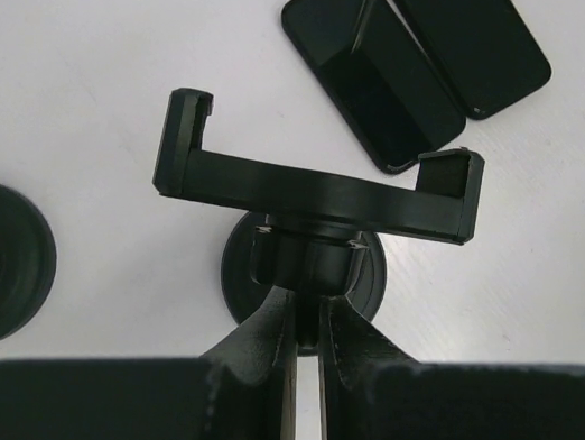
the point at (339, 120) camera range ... 320 mm.
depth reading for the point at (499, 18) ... 324 mm.
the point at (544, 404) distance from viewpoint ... 31 mm.
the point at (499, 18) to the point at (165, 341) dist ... 336 mm.
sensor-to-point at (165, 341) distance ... 298 mm.
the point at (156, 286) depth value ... 302 mm.
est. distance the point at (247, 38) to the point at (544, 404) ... 332 mm.
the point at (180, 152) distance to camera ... 92 mm.
